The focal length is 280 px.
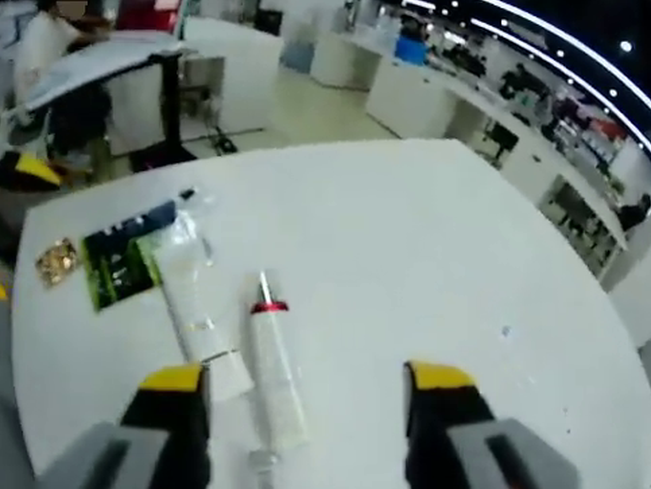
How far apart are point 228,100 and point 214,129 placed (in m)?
0.251

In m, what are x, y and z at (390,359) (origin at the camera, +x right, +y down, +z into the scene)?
(0.070, 0.122, 0.280)

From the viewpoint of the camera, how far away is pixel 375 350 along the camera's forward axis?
283 mm

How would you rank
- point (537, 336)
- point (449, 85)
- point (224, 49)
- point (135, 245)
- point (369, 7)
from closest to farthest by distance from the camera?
point (135, 245)
point (537, 336)
point (224, 49)
point (449, 85)
point (369, 7)

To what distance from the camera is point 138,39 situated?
30.9 centimetres

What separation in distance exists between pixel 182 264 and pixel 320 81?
3652mm

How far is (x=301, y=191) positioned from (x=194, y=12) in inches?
169.80

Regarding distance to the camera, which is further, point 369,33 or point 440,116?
point 369,33

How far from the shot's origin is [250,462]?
0.161m

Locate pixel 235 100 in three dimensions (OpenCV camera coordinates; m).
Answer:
(-0.624, -1.020, 1.731)

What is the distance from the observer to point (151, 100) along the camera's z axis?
1.349 meters

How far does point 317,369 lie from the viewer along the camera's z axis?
0.833 feet

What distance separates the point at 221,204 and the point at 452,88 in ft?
8.146

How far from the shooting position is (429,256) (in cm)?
40.7

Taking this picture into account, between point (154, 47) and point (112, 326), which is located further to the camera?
point (154, 47)

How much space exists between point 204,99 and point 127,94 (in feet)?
1.989

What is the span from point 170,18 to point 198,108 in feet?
5.696

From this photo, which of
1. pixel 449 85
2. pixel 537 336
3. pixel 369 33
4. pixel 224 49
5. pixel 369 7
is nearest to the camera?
pixel 537 336

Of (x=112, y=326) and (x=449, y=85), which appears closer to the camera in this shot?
(x=112, y=326)

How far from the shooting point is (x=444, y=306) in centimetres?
34.8

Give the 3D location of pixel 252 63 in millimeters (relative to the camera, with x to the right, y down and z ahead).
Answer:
(-475, -1226, 1582)

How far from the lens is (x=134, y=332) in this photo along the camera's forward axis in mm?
222

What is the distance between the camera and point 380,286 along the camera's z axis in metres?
0.345
